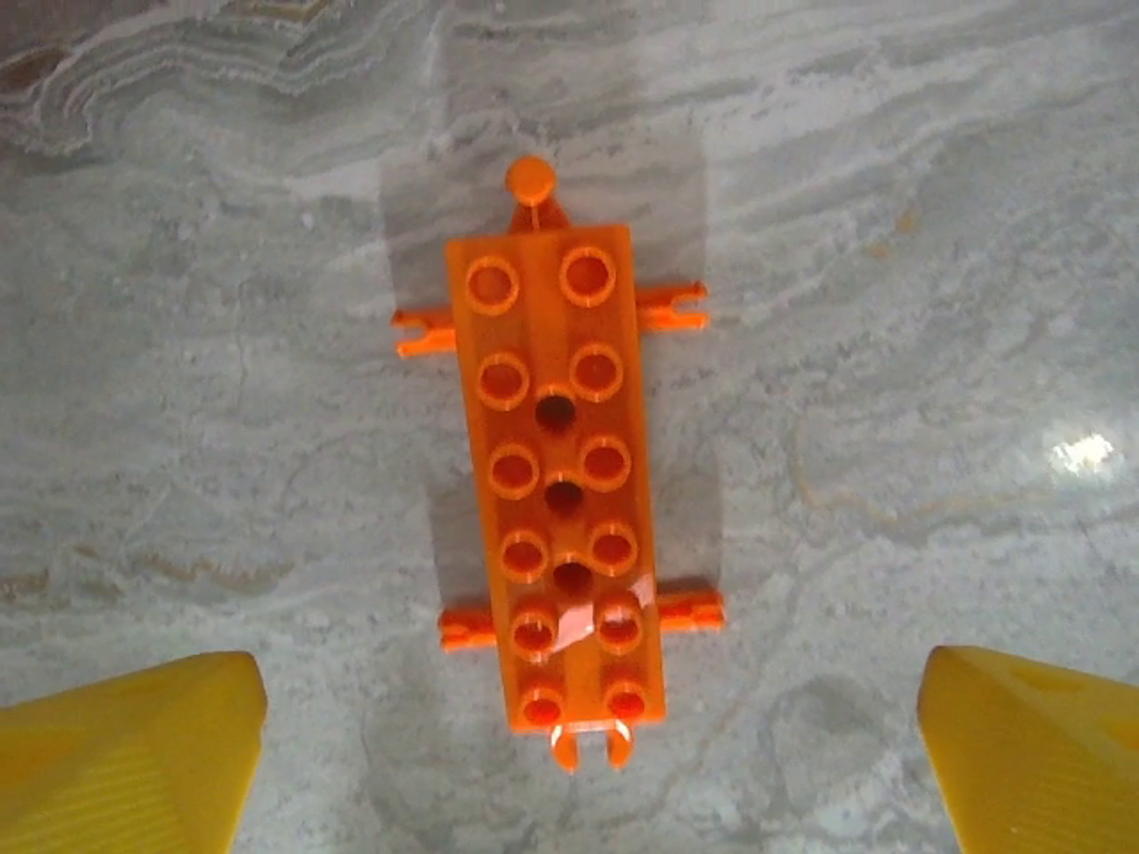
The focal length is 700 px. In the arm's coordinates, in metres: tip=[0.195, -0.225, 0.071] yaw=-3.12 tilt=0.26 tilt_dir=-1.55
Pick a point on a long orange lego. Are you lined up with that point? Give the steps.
Long orange lego: pixel (561, 481)
Going straight down, the gripper lands at: (587, 576)
Error right in the picture ≈ -0.005 m
Error up in the picture ≈ 0.017 m
Picture right, in the arm's axes = (cos(yaw), sin(yaw)) = (cos(-3.12), sin(-3.12)) = (-1.000, -0.022)
Picture up, in the arm's axes = (-sin(yaw), cos(yaw)) = (0.022, -1.000)
Move = error right × picture right + error up × picture up = -0.005 × (-1.000, -0.022) + 0.017 × (0.022, -1.000) = (0.005, -0.017) m
Goal = tip + move = (0.195, -0.225) + (0.005, -0.017) = (0.200, -0.242) m
Distance to move = √(0.005² + (-0.017)²) = 0.018 m
Lined up (within 0.02 m)? 0.018 < 0.02, so yes
